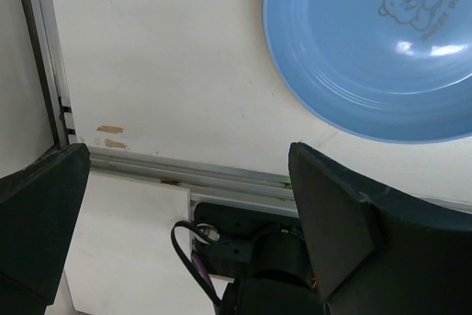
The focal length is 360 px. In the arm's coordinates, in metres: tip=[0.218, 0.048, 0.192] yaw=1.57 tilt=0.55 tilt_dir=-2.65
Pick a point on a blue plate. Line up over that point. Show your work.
Blue plate: pixel (390, 23)
Going straight down, the gripper lands at: (251, 49)
Offset right in the picture ≈ 0.103 m
Offset up in the picture ≈ 0.029 m
Picture right, in the arm's axes = (cos(yaw), sin(yaw)) = (cos(1.57), sin(1.57)) = (0.001, 1.000)
Picture up, in the arm's axes = (-sin(yaw), cos(yaw)) = (-1.000, 0.001)
Move = offset right × picture right + offset up × picture up = 0.103 × (0.001, 1.000) + 0.029 × (-1.000, 0.001) = (-0.029, 0.103) m
New position = tip + move = (0.218, 0.048) + (-0.029, 0.103) = (0.189, 0.151) m
Distance to move = √((-0.029)² + 0.103²) = 0.107 m
Already lined up (within 0.02 m)? 0.107 ≥ 0.02, so no
